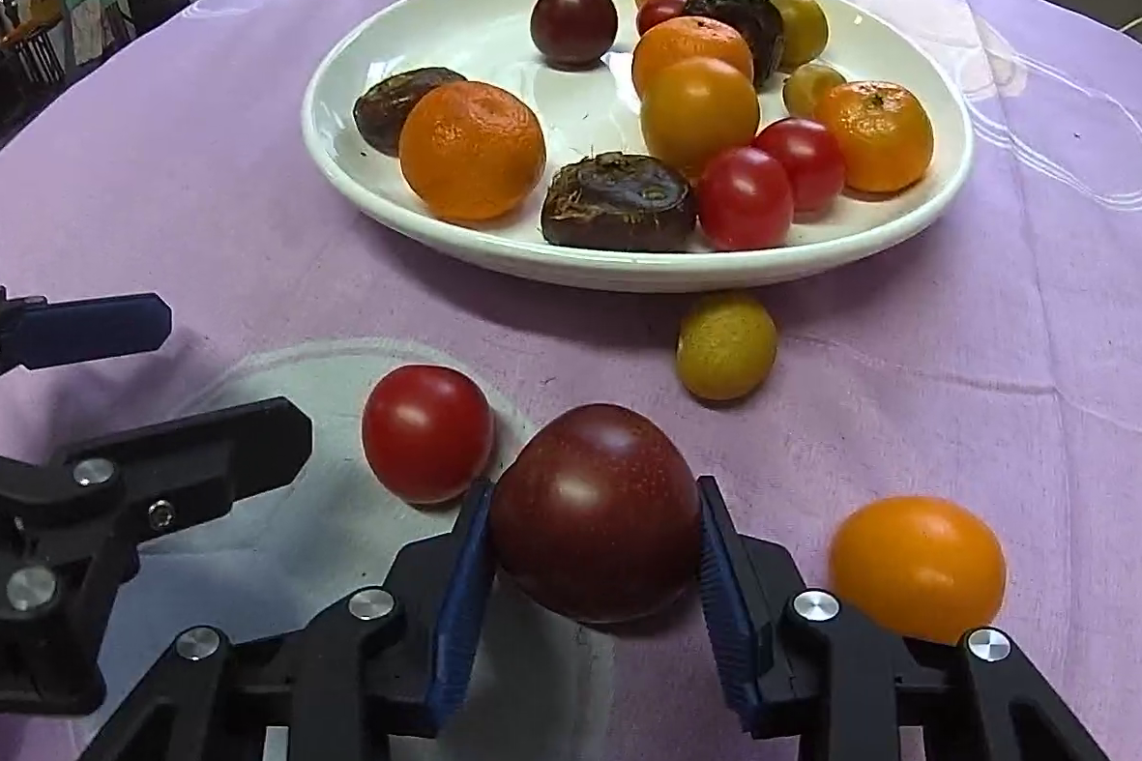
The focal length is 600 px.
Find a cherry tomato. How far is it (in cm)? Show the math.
Position in the image: (428, 427)
Edge pixels: (427, 365), (427, 503)
Span in the image = 503 − 365 = 138 px
Real span ≈ 3.0 cm
Distance = focal length × real span / span in the image = 600 × 3.0 / 138 = 13.0 cm
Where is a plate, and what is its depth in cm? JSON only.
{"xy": [466, 26], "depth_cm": 26.3}
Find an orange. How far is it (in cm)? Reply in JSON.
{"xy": [472, 144], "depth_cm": 15.7}
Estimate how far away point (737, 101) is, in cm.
16.5
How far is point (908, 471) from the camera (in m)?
0.133
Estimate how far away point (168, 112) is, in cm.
26.5
